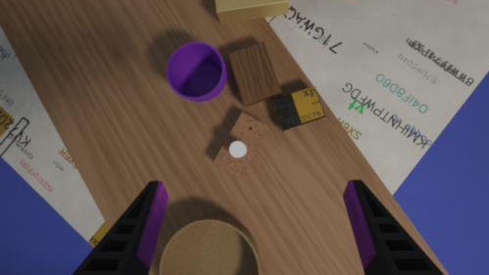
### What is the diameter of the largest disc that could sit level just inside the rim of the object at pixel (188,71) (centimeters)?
6 centimetres

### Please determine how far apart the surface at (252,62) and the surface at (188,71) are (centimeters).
9 centimetres

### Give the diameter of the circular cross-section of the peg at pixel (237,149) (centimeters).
2 centimetres

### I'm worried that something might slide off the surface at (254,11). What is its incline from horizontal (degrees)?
89 deg

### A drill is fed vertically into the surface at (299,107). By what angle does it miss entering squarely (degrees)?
0 deg

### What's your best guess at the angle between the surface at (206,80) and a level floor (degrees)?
0 deg

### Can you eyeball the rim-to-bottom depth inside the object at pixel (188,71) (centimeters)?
5 centimetres

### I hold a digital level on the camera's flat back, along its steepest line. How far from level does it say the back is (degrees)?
6 deg

